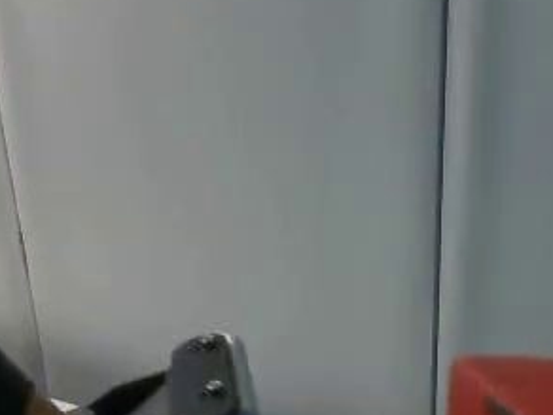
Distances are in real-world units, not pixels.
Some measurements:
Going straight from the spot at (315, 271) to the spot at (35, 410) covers 470mm.
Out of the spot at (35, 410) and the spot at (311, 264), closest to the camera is the spot at (35, 410).
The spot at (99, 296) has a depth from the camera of 1000mm.
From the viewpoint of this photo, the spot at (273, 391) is 939mm away.
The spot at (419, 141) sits 778mm from the camera.
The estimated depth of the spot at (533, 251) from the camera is 766mm.
